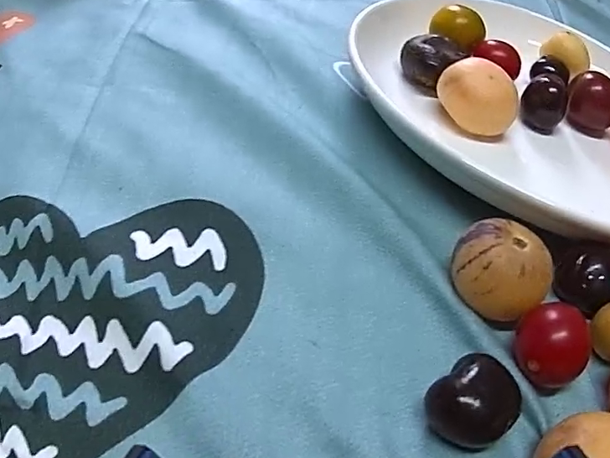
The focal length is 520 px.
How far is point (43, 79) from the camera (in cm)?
25.9
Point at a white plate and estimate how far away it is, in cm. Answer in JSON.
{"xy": [565, 181], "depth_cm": 26.5}
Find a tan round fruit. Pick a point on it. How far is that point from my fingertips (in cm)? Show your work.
Where the fingertips would meet: at (352, 441), depth ~ 13.1 cm
Tan round fruit: at (500, 261), depth ~ 18.6 cm
Ahead = object depth - fingertip depth = 18.6 - 13.1 = 5.5 cm
Right of the fingertips ~ 5.5 cm
Down from the fingertips ~ -5.2 cm
Straight-line distance = sqrt(ahead**2 + right**2 + down**2) = sqrt(5.5**2 + 5.5**2 + (-5.2)**2) = 9.4 cm
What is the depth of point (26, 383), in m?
0.157
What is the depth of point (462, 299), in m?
0.203
